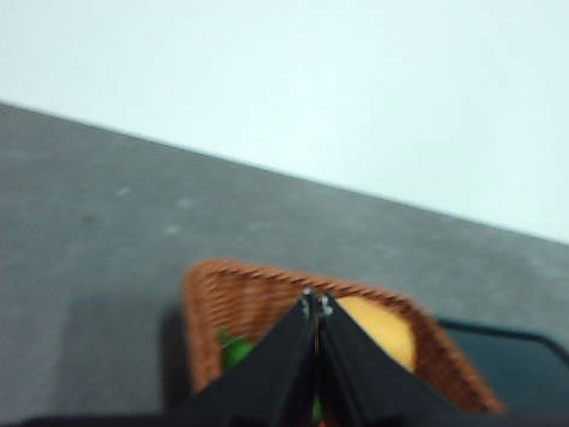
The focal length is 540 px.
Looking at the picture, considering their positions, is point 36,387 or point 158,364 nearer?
point 36,387

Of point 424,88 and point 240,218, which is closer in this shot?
point 240,218

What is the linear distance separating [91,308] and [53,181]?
0.212 m

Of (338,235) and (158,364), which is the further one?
(338,235)

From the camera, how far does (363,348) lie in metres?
0.100

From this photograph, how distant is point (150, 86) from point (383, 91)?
0.347 metres

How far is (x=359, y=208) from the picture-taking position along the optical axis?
83.4 centimetres

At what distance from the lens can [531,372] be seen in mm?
523

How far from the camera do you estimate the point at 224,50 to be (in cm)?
75.3

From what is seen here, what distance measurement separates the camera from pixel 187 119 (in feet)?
2.586

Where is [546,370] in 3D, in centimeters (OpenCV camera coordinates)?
(26.5, 15.9, 53.9)

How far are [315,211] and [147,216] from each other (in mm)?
260

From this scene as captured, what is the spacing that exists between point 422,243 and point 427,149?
0.201m

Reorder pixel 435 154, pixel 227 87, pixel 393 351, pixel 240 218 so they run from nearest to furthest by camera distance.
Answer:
pixel 393 351
pixel 240 218
pixel 227 87
pixel 435 154

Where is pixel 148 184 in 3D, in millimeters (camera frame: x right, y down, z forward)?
(-158, -34, 641)

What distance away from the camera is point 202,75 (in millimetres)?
763

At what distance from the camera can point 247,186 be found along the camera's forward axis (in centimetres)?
74.7

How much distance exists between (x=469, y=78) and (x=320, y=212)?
1.138ft

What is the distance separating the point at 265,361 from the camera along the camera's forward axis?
97mm

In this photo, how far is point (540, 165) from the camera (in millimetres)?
974

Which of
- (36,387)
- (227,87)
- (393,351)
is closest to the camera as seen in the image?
(36,387)

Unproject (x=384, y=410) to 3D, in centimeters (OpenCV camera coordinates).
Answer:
(1.5, 2.9, 7.9)

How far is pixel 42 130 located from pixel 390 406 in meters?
0.686
